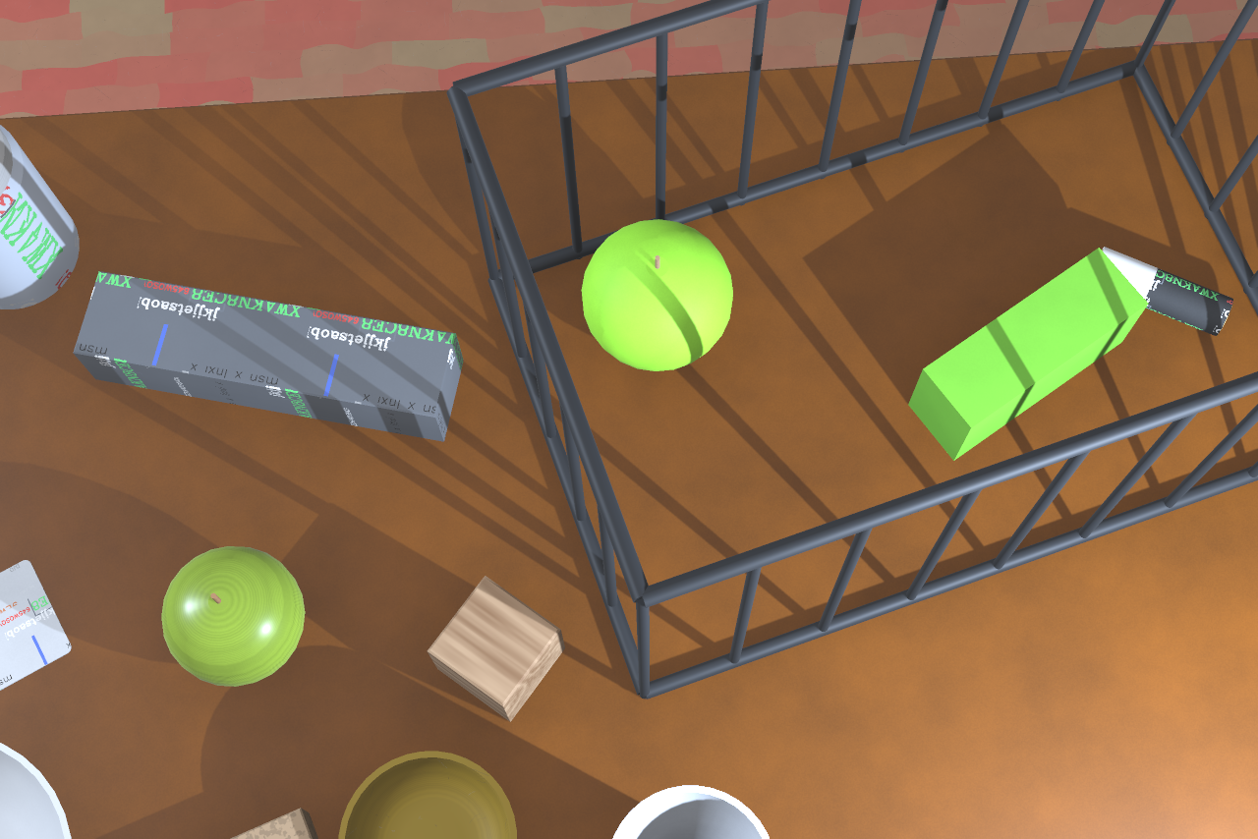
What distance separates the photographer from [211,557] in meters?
0.809

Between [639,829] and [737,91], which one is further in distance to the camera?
[737,91]

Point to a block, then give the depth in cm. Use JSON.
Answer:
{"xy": [1026, 353], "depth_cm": 84.0}

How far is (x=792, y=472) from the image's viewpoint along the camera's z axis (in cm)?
87.5

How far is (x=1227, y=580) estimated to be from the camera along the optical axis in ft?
2.800

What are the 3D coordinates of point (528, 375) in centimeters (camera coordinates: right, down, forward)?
(-5.1, -2.2, 88.4)

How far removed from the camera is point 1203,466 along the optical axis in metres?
0.798

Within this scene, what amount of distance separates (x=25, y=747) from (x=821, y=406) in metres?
0.425

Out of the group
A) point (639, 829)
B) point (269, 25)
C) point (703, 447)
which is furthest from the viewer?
point (269, 25)

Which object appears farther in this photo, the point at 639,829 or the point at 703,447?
the point at 703,447

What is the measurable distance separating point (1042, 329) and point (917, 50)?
122.8cm

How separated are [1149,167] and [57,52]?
1469mm

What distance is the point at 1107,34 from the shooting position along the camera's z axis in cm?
200.7

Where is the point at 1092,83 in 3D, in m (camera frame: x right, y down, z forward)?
(0.250, -0.181, 0.937)

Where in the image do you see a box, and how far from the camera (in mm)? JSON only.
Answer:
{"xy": [270, 356], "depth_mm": 857}

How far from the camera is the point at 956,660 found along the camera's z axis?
842 mm

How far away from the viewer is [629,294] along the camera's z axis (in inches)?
32.91

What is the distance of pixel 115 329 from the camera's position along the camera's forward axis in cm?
86.3

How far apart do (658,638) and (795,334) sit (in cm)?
17.5
